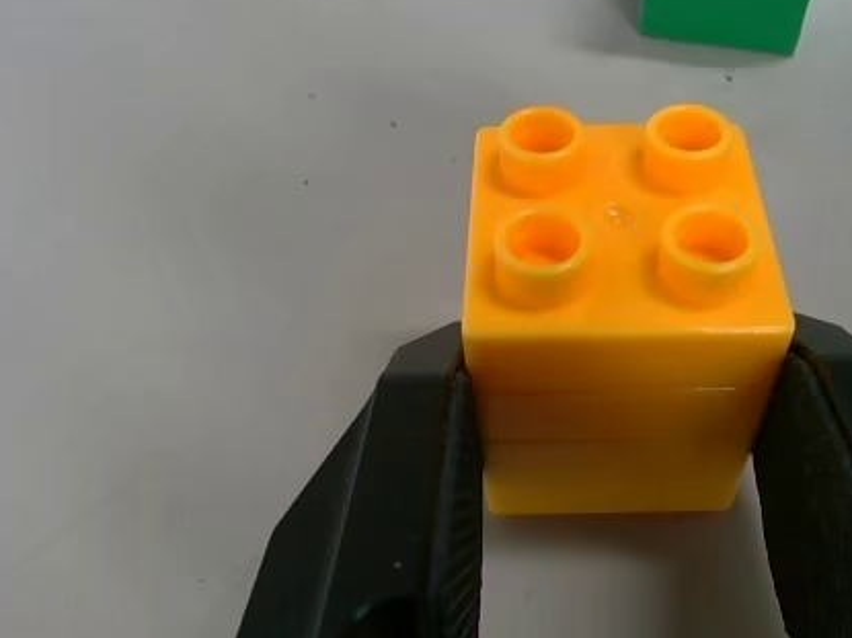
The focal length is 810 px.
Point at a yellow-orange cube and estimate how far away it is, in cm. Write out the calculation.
Pixel: (625, 298)
Edges: (464, 312), (790, 307)
Span in the image = sqrt((790 - 464)^2 + (312 - 307)^2) = 326 px
True span: about 3.2 cm
Distance = focal length * true span / span in the image = 810 * 3.2 / 326 = 8.0 cm
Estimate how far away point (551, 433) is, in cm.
9.1
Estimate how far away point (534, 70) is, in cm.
15.9
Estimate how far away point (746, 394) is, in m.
0.09
